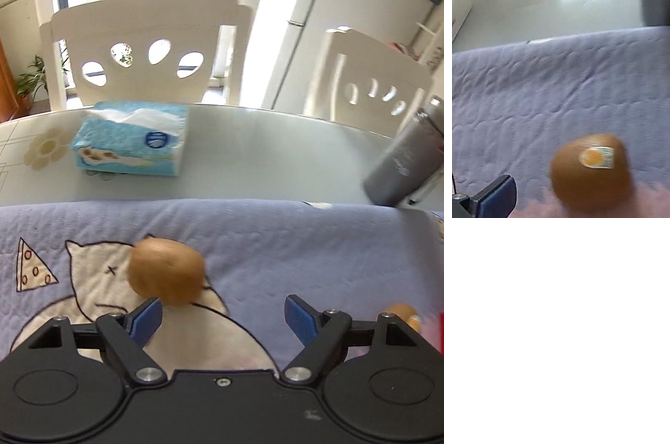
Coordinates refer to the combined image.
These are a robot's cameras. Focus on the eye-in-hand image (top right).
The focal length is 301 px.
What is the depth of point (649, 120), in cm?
27.1
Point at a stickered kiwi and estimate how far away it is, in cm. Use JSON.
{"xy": [590, 173], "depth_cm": 21.2}
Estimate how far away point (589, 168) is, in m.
0.213
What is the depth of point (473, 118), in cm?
30.6
